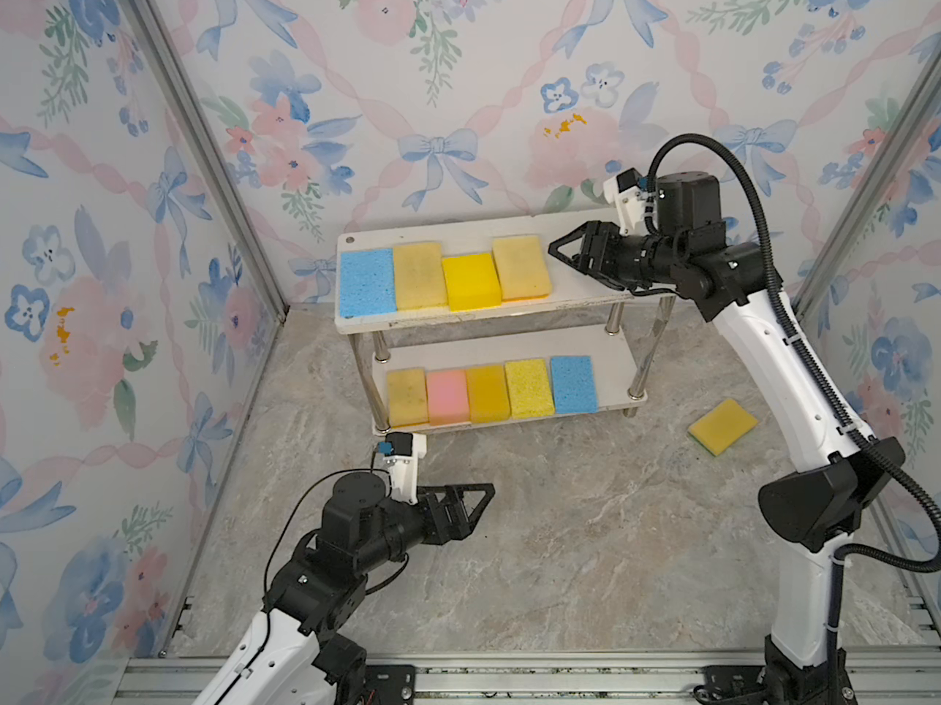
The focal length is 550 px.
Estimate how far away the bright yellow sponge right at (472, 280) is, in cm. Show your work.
Actual span ≈ 7.4 cm
Edge pixels: (446, 284), (499, 277)
Span in pixels = √((499 - 446)² + (284 - 277)²) = 53 px
Distance = focal length × actual span / span in pixels = 550 × 7.4 / 53 = 76.8 cm
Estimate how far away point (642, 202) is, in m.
0.700
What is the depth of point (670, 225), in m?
0.616
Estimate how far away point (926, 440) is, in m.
0.906
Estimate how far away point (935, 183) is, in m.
0.890
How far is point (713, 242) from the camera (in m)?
0.605
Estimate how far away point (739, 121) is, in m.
0.944
